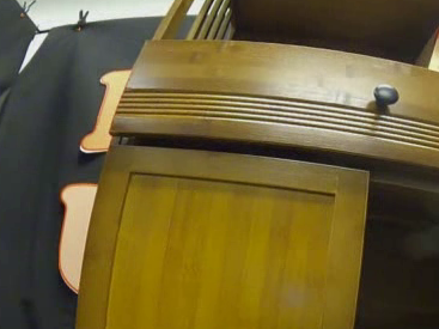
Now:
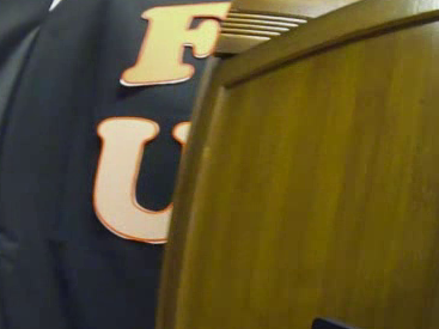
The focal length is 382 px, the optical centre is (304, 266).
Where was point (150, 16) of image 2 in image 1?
[107, 80]
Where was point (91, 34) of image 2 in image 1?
[56, 98]
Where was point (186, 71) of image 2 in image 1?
hidden
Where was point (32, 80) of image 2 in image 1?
[3, 146]
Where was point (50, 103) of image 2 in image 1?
[20, 168]
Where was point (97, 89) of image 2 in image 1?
[61, 154]
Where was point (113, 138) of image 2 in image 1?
[74, 203]
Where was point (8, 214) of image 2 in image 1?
out of view
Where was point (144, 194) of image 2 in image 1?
hidden
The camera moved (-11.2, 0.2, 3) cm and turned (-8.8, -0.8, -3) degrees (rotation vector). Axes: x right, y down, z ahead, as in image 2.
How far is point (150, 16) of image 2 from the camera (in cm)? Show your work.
Same point in image 1: (107, 80)
Lens distortion: too large to triangulate
Depth by eye: about 74.1 cm
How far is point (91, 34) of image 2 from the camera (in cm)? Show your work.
Same point in image 1: (56, 98)
Lens distortion: too large to triangulate
Depth by eye: about 75.3 cm
